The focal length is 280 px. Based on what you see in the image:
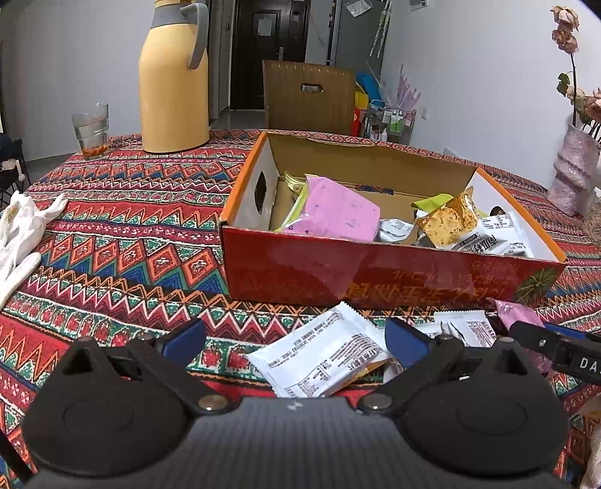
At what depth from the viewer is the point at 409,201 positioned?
0.376 m

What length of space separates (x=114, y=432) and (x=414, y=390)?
7.3 centimetres

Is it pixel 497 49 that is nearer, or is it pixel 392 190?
pixel 392 190

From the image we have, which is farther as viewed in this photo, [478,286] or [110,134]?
[110,134]

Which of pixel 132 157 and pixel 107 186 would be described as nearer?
pixel 107 186

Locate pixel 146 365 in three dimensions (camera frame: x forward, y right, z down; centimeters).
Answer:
(7.2, -4.6, 3.5)

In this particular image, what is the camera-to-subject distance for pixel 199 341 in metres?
0.127

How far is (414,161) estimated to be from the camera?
1.168 ft

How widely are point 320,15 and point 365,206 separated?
15.523 feet

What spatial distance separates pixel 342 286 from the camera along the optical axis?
19.6cm

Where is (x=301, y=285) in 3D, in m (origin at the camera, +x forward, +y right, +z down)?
(0.197, 0.004, 0.024)

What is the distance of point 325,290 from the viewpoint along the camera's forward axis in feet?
0.656

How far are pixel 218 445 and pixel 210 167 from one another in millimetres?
406

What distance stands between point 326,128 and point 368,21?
2.153 meters

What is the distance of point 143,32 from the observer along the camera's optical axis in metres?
1.685

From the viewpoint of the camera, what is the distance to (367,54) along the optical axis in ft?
7.572

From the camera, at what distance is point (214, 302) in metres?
0.208

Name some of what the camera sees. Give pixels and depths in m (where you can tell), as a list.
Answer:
- glass (91,130)
- yellow thermos jug (173,83): 0.383 m
- open red cardboard box (338,271): 0.185 m
